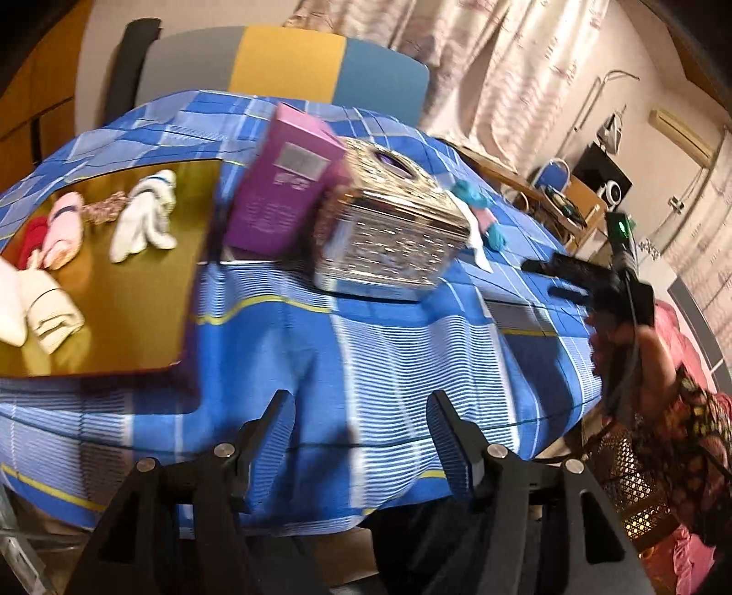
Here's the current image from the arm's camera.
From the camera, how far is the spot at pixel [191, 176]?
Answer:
About 26.2 cm
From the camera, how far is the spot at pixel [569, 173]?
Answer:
About 150.1 cm
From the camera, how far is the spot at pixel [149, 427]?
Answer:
About 13.0 cm
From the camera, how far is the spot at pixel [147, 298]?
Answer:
About 18.3 cm
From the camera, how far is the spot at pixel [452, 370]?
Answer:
About 21.0 cm
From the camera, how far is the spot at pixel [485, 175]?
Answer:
About 93.7 cm
